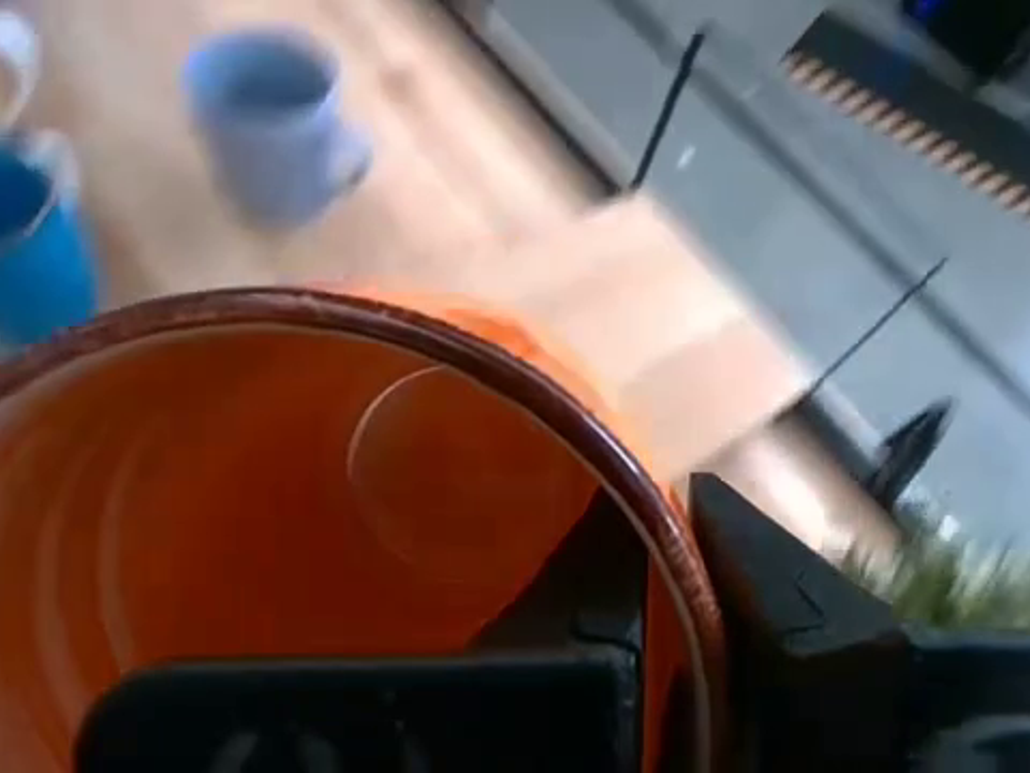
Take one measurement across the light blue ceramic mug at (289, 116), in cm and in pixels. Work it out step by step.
Actual size ≈ 8.7 cm
Edge pixels: (208, 151), (337, 97)
Apparent size = sqrt((337 - 208)^2 + (151 - 97)^2) = 140 px
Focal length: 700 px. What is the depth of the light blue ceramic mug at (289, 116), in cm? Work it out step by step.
Distance from the camera = focal length * actual size / apparent size = 700 * 8.7 / 140 = 43.5 cm
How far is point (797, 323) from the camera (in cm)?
171.7
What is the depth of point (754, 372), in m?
0.47
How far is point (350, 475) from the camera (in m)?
0.16
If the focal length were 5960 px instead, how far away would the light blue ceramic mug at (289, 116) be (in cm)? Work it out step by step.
Distance from the camera = focal length * actual size / apparent size = 5960 * 8.7 / 140 = 370.4 cm
